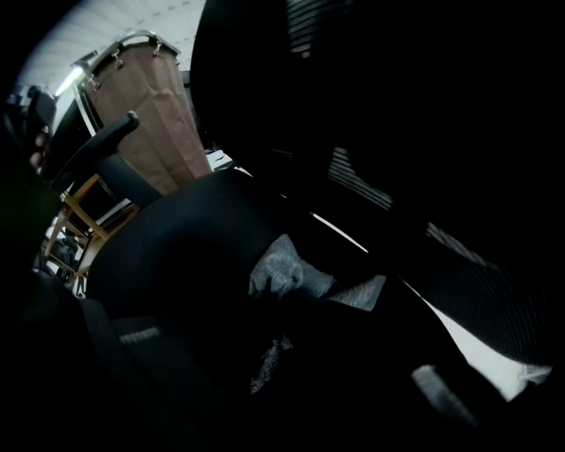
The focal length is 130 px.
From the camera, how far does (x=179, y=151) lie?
0.418 meters

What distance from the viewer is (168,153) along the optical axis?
0.409 meters

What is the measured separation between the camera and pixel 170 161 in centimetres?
44.5

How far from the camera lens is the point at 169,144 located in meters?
0.381

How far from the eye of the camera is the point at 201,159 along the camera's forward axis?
0.590 meters

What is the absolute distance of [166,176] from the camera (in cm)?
48.1

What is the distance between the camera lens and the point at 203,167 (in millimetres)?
602

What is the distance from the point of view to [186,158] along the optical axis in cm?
46.3

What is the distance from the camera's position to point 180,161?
456mm
